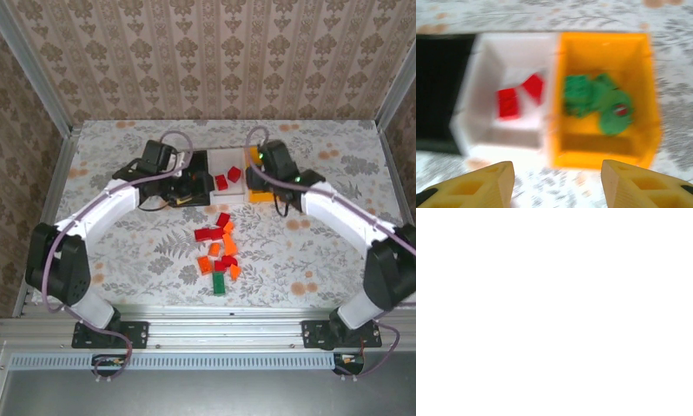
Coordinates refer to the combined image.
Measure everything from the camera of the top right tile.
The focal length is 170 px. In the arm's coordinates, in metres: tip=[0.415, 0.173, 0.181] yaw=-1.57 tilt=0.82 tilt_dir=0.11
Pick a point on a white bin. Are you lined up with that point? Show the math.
White bin: at (480, 87)
Spot straight below the gripper: (569, 169)
Error right in the image ≈ -0.120 m
Error up in the image ≈ 0.113 m
Image right, in the arm's axes = (cos(yaw), sin(yaw)) = (cos(-1.57), sin(-1.57)) = (0.001, -1.000)
Image up, in the arm's axes = (-sin(yaw), cos(yaw)) = (1.000, 0.001)
Move = error right × image right + error up × image up = -0.120 × (0.001, -1.000) + 0.113 × (1.000, 0.001) = (0.113, 0.120) m
Target = tip + move = (0.415, 0.173) + (0.113, 0.120) = (0.528, 0.293) m
Length of the move = √(0.113² + 0.120²) = 0.165 m
Lined up (within 0.02 m)? 0.165 ≥ 0.02, so no
